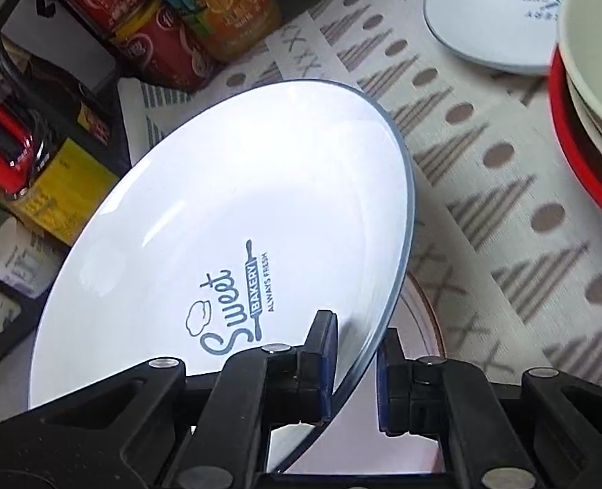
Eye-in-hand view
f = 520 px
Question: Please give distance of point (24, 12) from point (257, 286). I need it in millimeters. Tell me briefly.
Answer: Going straight from point (24, 12) to point (257, 286) covers 390 millimeters.

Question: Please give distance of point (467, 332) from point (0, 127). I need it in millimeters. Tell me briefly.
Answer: Going straight from point (467, 332) to point (0, 127) covers 328 millimeters.

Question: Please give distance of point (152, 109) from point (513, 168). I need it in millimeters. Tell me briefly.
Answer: Going straight from point (152, 109) to point (513, 168) covers 289 millimeters.

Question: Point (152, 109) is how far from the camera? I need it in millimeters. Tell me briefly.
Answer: In camera coordinates, point (152, 109) has a depth of 402 millimeters.

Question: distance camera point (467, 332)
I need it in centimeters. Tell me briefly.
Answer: The z-distance from the camera to point (467, 332) is 21.7 centimeters.

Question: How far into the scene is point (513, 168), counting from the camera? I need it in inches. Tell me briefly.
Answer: Point (513, 168) is at a depth of 9.5 inches.

